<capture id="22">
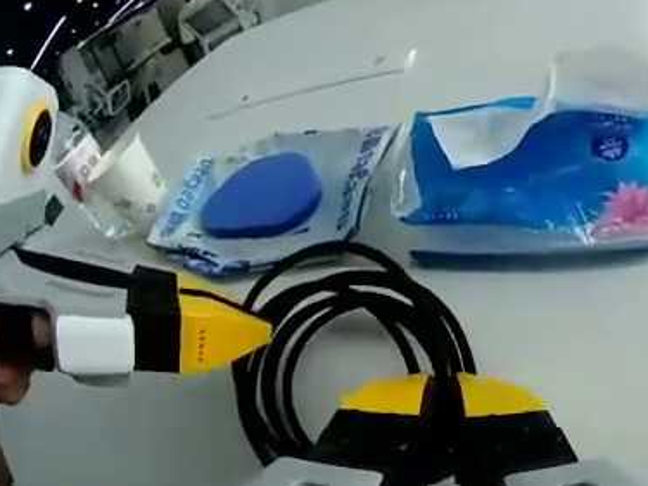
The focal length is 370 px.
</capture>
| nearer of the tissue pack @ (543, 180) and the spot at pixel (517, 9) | tissue pack @ (543, 180) |
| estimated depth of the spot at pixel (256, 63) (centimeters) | 62 |
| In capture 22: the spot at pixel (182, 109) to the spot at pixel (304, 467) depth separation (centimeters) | 55 |
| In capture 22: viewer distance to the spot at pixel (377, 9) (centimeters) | 58 |
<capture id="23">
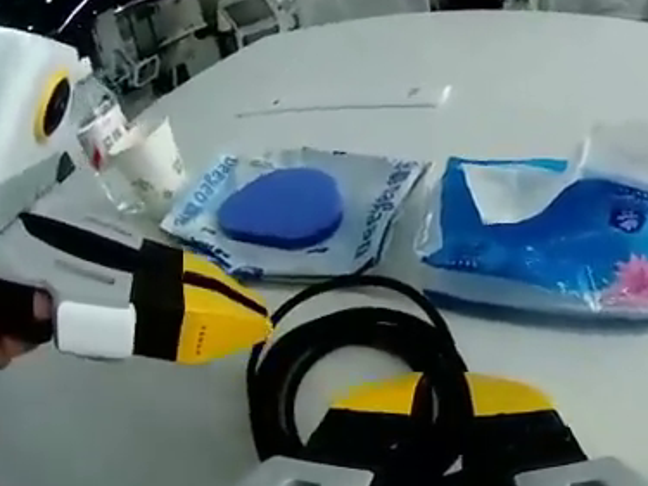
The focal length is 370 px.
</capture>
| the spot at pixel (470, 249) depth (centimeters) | 17 |
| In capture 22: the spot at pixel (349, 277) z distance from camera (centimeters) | 17 |
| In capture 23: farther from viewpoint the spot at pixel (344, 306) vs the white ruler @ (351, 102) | white ruler @ (351, 102) |
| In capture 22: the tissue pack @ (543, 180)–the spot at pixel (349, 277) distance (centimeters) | 10 |
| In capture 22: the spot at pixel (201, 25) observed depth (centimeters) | 252 |
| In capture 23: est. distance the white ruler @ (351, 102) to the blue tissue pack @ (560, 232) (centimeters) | 32 |
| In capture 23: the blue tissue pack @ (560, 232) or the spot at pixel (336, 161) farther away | spot at pixel (336, 161) |
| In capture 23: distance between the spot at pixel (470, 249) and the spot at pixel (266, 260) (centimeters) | 14 |
